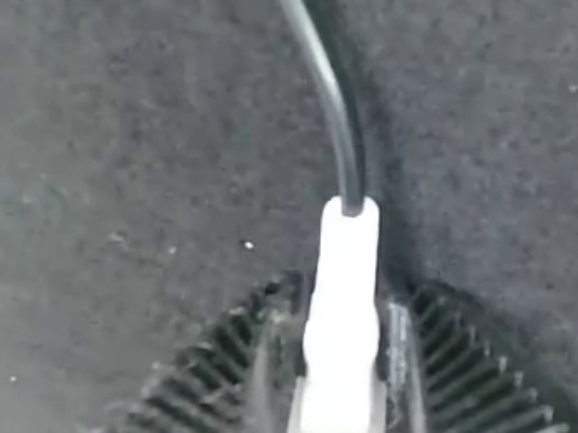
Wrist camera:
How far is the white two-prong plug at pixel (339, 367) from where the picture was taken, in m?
0.115 m
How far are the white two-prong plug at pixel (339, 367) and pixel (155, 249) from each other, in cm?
4.2 cm
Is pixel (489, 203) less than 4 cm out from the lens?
no
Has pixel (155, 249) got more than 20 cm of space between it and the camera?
no
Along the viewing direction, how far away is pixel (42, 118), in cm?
13.3 cm
